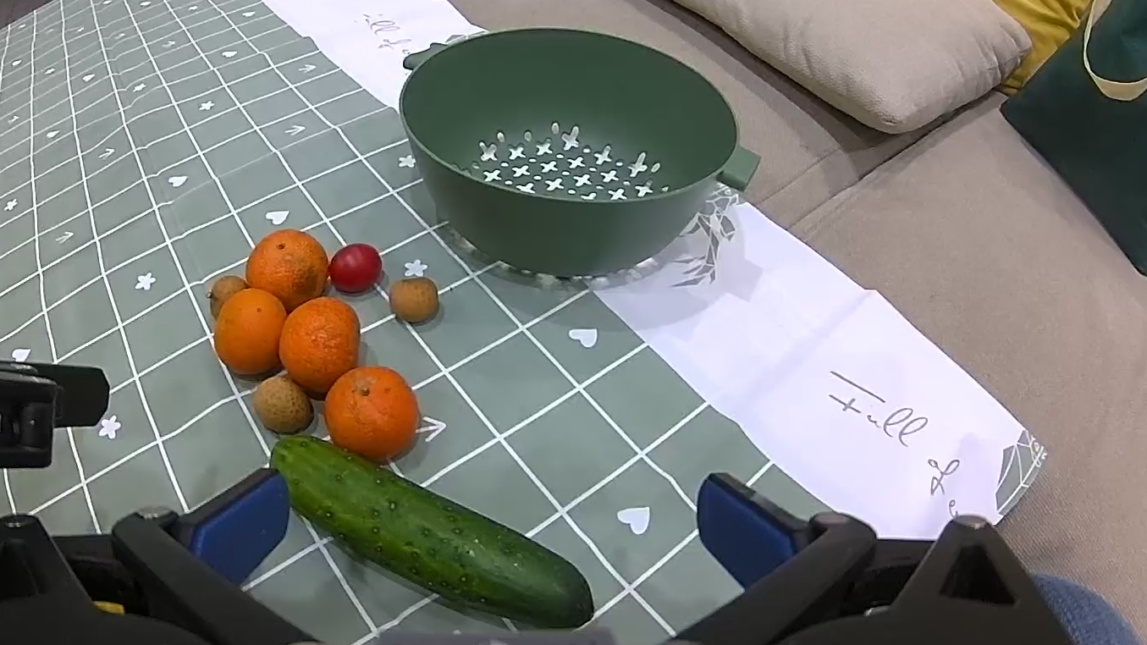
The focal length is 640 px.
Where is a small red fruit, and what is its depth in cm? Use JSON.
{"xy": [356, 265], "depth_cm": 34.5}
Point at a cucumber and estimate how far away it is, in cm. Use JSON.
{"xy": [388, 521], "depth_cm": 23.8}
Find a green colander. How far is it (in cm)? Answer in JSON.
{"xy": [568, 151], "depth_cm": 44.6}
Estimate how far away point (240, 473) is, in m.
0.28
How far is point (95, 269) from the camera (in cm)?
36.7
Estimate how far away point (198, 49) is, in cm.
57.3
